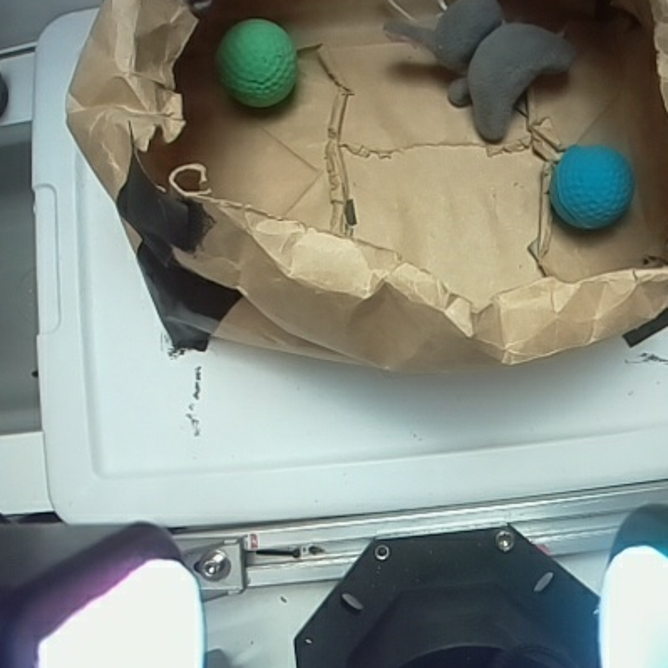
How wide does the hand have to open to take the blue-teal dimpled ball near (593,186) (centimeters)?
4 centimeters.

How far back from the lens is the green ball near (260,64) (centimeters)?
26 centimeters.

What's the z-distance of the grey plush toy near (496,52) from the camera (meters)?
0.26 meters.

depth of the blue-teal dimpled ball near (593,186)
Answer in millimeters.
262 millimeters.

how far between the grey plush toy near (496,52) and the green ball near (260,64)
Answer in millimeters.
114 millimeters.

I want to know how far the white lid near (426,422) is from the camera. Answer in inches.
11 inches.

